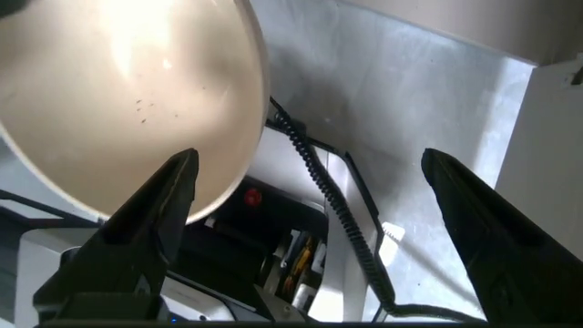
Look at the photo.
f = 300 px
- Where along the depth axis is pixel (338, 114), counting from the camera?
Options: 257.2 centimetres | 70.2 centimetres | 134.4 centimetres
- 70.2 centimetres
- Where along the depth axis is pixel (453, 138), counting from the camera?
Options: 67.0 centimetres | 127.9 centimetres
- 67.0 centimetres
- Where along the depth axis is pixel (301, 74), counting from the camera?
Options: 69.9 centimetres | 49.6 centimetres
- 69.9 centimetres
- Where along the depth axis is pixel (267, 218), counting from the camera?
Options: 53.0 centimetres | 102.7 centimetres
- 53.0 centimetres
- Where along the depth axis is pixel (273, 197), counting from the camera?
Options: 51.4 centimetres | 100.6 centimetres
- 51.4 centimetres
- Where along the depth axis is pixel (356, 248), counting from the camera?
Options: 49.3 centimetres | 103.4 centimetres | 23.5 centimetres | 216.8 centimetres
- 49.3 centimetres
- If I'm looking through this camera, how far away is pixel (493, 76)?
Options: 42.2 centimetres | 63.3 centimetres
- 63.3 centimetres
